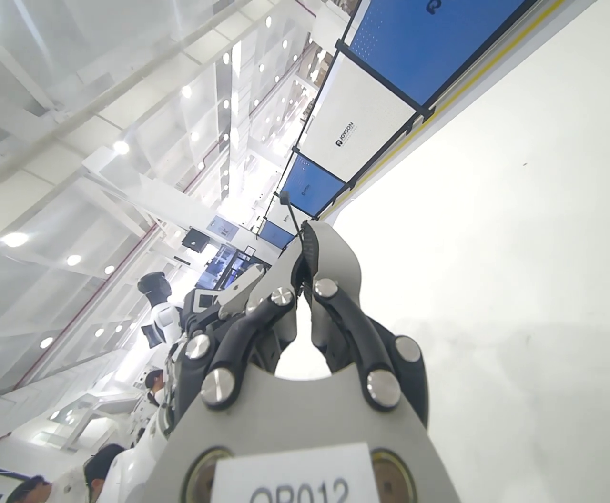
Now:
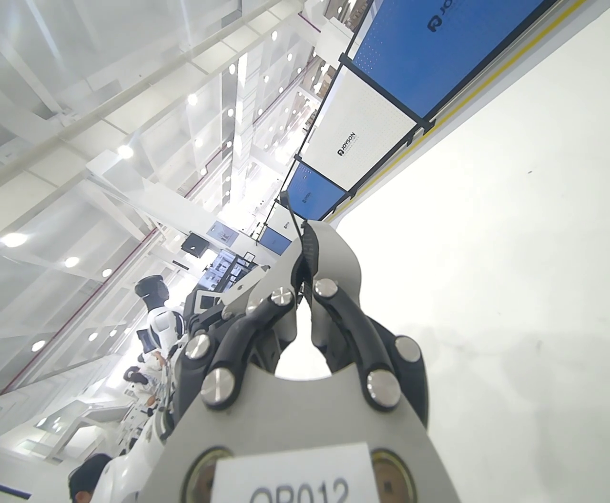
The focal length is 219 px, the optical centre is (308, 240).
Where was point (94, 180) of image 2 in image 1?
[91, 177]
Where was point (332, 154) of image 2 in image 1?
[331, 144]
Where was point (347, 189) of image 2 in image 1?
[346, 181]
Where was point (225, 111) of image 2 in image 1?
[221, 103]
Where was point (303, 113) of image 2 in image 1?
[300, 102]
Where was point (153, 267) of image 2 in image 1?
[155, 263]
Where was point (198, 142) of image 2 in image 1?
[194, 136]
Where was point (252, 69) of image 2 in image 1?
[246, 58]
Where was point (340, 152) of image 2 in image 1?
[338, 143]
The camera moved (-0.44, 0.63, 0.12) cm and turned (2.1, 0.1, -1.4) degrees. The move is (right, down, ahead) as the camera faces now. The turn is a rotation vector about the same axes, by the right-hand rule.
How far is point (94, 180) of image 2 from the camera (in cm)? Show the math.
Same point in image 1: (91, 177)
Lens distortion: too large to triangulate
Depth ≈ 401.1 cm
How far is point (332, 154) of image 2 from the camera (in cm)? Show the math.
Same point in image 1: (331, 144)
Lens distortion: small
With the camera's turn undone = (331, 144) rotated by (-2.1, -0.1, 1.4) degrees = (332, 154)
Disparity in x = 332 - 332 = 0 px, too small to triangulate
Depth ≈ 283.6 cm
